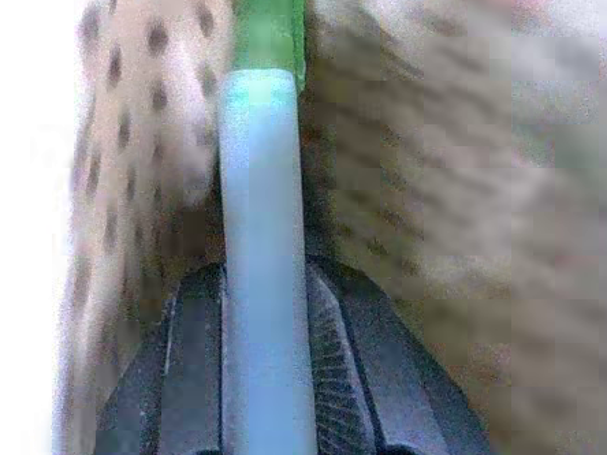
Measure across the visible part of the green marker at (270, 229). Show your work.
Actual size ≈ 1.3 cm
Edges: (224, 231), (304, 229)
Size in pixels = √((304 - 224)² + (231 - 229)²) = 80 px
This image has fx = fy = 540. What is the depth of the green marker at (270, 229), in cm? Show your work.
Distance from the camera = focal length · actual size / size in pixels = 540 · 1.3 / 80 = 8.8 cm
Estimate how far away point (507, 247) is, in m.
0.08
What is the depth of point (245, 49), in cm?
8.6
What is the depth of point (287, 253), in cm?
8.8
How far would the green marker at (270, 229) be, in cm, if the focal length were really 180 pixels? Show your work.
Distance from the camera = focal length · actual size / size in pixels = 180 · 1.3 / 80 = 2.9 cm
